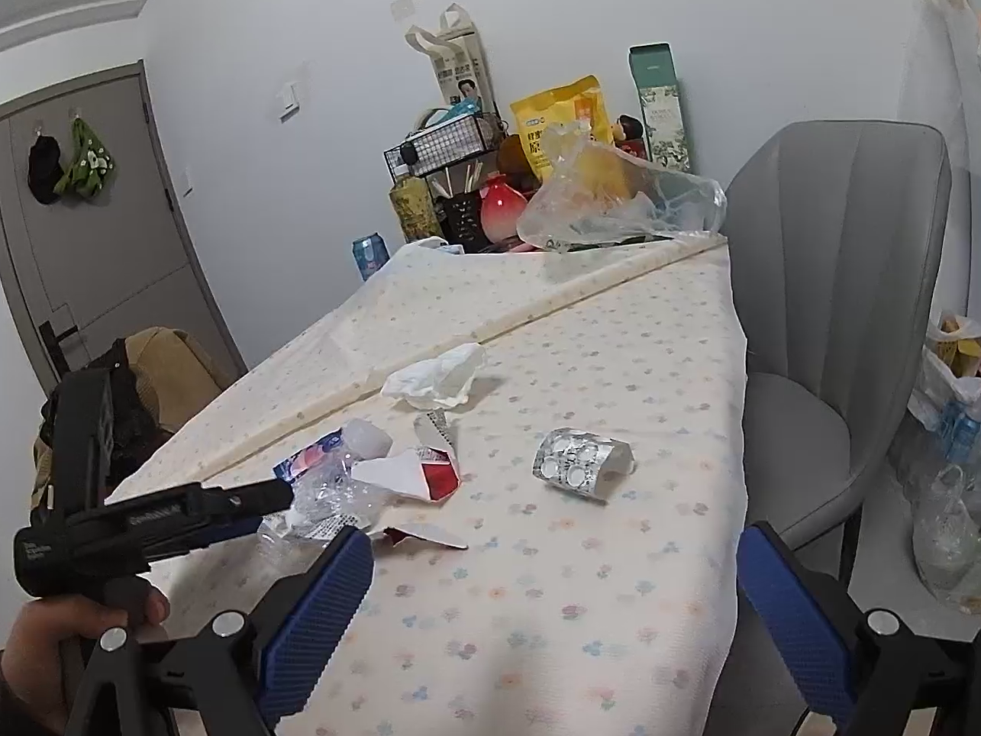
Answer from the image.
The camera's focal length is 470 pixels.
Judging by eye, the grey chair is 644 millimetres from the camera.
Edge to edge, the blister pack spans 33 millimetres.
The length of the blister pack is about 50 millimetres.
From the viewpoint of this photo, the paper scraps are 259 millimetres away.
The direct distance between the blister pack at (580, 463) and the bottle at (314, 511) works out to 175 millimetres.
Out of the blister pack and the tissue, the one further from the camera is the tissue.
